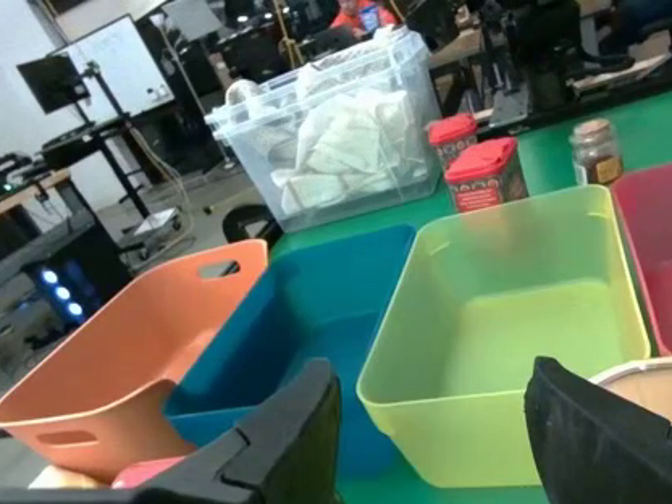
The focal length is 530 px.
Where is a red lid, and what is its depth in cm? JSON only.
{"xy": [483, 159], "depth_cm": 45.6}
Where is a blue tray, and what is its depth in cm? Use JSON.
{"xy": [307, 315], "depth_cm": 47.9}
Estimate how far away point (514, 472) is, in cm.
27.0
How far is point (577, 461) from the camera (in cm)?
8.2
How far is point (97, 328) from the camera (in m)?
0.454
